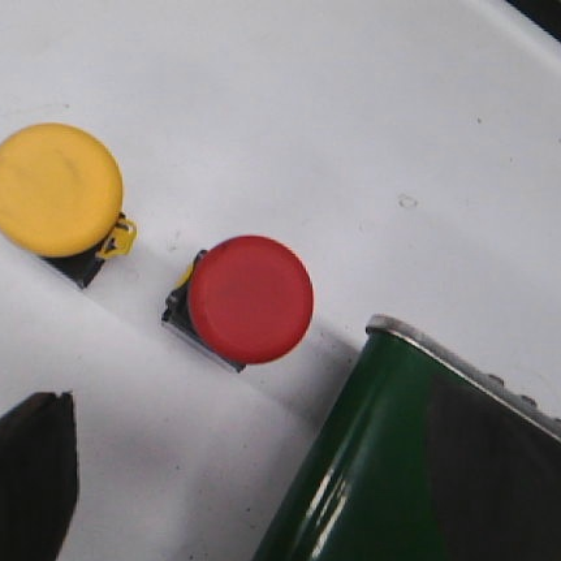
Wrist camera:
### Between the claim that the green belt seen at column 380, row 522 is further left than the yellow button seen at column 52, row 189 and the claim that the yellow button seen at column 52, row 189 is further left than the green belt seen at column 380, row 522, which is correct, the first claim or the second claim?
The second claim

### If a visual-servo error is the yellow button seen at column 52, row 189's pixel position minus the green belt seen at column 380, row 522's, does the x part of that error point right or left?
Left

### Scrolling through this picture from its lower end, which of the yellow button seen at column 52, row 189 or the green belt seen at column 380, row 522 do you come across first?
The green belt

